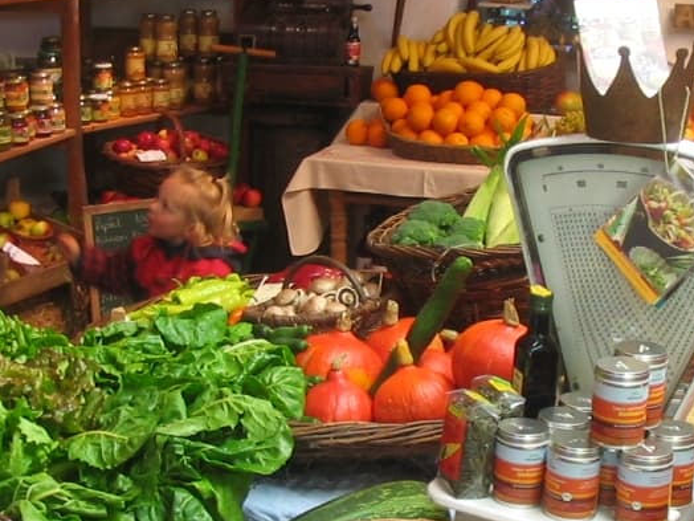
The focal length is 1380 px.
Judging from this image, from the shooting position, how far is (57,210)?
6.06 m

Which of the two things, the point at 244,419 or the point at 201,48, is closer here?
the point at 244,419

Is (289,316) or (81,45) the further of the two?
(81,45)

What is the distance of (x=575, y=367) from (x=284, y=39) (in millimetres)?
4590

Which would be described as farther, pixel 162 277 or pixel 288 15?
pixel 288 15

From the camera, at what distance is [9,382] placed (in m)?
2.10

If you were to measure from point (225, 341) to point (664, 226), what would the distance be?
0.88 meters

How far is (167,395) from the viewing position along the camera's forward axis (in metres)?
2.04

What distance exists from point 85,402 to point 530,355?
2.19ft

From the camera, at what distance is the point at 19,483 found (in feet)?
6.03

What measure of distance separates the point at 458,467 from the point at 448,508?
6cm

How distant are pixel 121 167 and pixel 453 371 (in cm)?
417

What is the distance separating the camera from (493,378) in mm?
2112

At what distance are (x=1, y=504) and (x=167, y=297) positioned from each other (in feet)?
3.97

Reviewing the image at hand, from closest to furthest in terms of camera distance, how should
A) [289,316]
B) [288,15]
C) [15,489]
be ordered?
[15,489]
[289,316]
[288,15]

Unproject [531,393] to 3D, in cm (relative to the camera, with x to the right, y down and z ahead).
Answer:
(28, 20, 208)

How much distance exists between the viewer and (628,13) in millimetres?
1949

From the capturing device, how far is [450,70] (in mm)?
5832

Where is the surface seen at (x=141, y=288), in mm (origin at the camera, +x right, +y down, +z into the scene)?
(-577, 78, 3875)

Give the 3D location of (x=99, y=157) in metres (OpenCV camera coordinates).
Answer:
(-1.19, -0.50, 6.71)

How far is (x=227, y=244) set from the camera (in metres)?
3.85

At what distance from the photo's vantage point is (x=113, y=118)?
6.22 metres

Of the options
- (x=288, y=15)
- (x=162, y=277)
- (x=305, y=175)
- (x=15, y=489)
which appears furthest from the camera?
(x=288, y=15)
